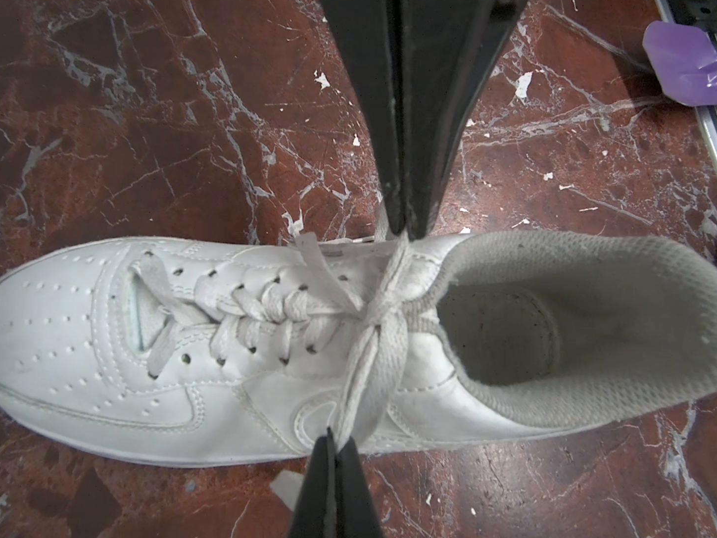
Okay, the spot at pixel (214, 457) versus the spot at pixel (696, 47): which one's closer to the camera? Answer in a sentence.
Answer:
The spot at pixel (214, 457) is in front.
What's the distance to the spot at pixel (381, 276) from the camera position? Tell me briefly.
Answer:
0.104 meters or so.
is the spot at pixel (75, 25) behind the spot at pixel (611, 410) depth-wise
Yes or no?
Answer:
yes
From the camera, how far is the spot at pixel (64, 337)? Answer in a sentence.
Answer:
The spot at pixel (64, 337) sits about 0.119 meters away.
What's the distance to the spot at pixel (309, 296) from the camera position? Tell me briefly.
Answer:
Depth: 0.105 meters.
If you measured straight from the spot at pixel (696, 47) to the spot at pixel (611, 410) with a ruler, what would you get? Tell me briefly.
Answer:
Roughly 0.339 meters in a straight line.
